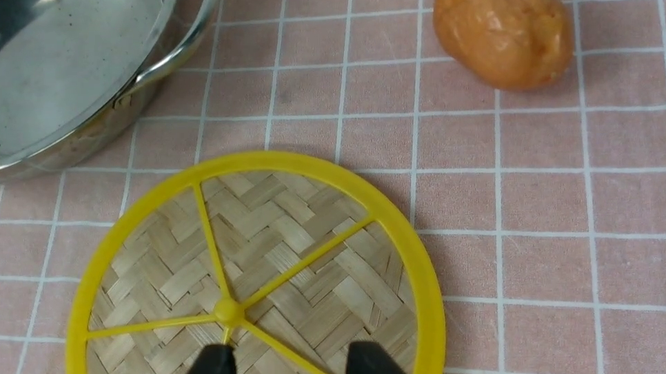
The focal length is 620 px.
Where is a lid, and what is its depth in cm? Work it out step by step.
Location: (261, 257)
Edges: (72, 307), (443, 307)
Apparent span = 443 - 72 = 371 px
True span: about 22.3 cm
Distance = focal length * true span / apparent span = 620 * 22.3 / 371 = 37.3 cm
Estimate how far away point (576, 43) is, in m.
0.387
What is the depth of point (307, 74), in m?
0.426
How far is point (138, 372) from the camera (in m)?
0.358
